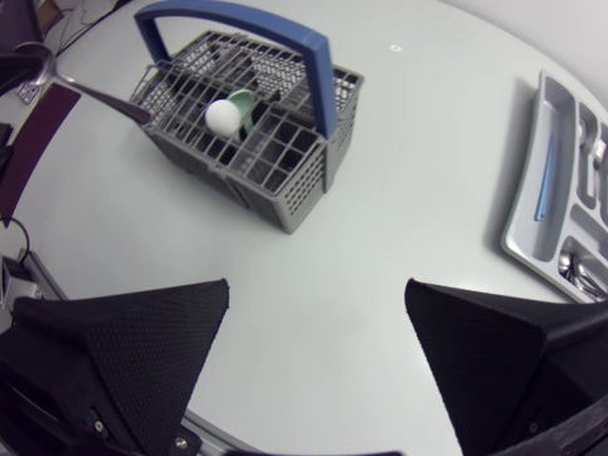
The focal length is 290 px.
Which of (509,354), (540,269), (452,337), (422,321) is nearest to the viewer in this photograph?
(509,354)

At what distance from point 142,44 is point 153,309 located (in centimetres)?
67.4

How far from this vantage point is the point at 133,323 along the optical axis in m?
0.053

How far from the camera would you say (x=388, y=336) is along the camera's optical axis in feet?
0.941

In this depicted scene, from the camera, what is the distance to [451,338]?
7.5 cm

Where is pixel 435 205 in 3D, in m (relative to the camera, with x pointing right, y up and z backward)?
(0.158, 0.026, -0.323)

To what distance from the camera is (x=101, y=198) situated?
36.4 centimetres

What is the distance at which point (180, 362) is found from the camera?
71mm

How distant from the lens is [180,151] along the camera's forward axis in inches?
10.22

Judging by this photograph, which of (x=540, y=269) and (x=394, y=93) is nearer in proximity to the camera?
(x=540, y=269)

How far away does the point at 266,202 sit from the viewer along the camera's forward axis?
23.4 cm

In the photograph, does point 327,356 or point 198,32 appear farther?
point 198,32

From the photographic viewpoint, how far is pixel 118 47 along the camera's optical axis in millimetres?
487

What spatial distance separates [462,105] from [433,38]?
17.3 centimetres

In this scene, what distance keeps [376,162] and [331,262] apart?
13.7 centimetres

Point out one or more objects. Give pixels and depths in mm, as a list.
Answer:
- grey drawer organizer (547, 190): 310 mm

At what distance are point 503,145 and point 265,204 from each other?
0.356 m

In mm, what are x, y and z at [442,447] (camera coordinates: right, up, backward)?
(158, -266, -239)
